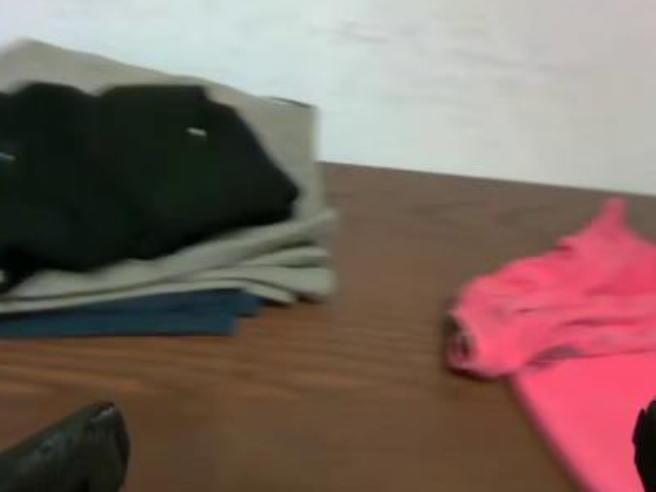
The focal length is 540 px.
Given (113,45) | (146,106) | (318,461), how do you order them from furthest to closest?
(113,45)
(146,106)
(318,461)

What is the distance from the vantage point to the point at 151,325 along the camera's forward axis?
1.166ft

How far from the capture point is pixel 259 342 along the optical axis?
1.181ft

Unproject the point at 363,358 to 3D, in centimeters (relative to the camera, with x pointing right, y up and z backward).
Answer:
(2.4, -7.5, -35.8)

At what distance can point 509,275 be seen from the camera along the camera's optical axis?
43.7 cm

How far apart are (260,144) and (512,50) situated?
1.034 ft

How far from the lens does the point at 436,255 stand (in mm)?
478

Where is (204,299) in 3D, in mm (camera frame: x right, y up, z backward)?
(-80, -35, -367)

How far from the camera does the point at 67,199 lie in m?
0.33

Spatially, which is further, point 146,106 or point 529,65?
point 529,65

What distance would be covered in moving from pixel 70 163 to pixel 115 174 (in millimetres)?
31

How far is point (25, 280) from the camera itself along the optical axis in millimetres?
330

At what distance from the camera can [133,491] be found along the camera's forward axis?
0.27m

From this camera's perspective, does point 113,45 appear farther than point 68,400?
Yes

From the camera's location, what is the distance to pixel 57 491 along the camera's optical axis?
0.262 ft

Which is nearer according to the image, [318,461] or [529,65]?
[318,461]

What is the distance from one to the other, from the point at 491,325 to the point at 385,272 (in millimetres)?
101

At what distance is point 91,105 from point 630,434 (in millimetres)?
417

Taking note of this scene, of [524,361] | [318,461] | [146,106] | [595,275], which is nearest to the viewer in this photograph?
[318,461]

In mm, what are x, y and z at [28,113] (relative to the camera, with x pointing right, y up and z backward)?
(-194, 87, -369)

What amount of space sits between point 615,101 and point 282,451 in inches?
21.40

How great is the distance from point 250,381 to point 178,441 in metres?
0.06

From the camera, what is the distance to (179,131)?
39.0cm
